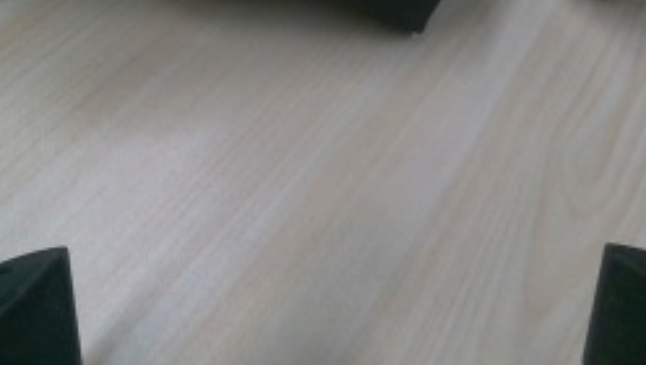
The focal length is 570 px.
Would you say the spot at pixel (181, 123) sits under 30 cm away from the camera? Yes
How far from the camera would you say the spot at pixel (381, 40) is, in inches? Roughly 7.2 in
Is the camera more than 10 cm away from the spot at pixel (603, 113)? Yes
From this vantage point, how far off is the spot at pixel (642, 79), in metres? Roughly 0.216 m
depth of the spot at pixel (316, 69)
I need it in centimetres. Roughly 16.9 cm
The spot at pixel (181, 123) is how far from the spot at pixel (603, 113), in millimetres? Roughly 142 mm
